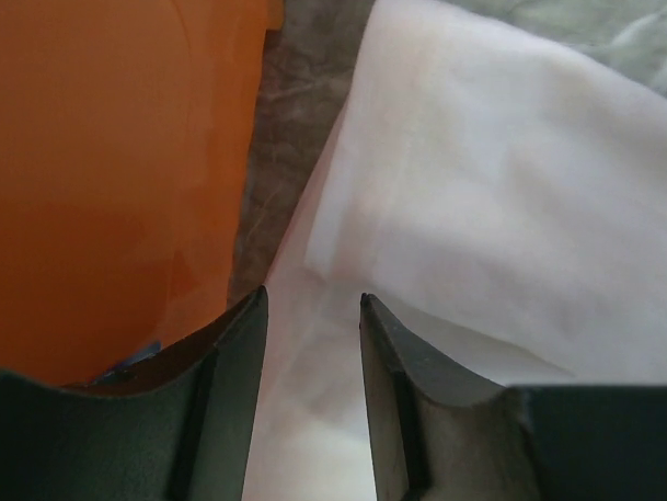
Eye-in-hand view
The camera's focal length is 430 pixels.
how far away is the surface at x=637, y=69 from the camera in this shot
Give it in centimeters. The camera is 12.3 cm from the surface at x=637, y=69.
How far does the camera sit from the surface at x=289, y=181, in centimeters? 17.1 cm or so.
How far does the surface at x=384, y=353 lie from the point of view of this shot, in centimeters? 9.3 cm.
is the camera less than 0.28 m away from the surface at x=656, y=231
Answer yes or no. Yes
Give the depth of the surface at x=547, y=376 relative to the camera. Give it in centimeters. It's about 14.4 cm away.
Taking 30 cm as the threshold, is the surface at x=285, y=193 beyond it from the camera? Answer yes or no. No
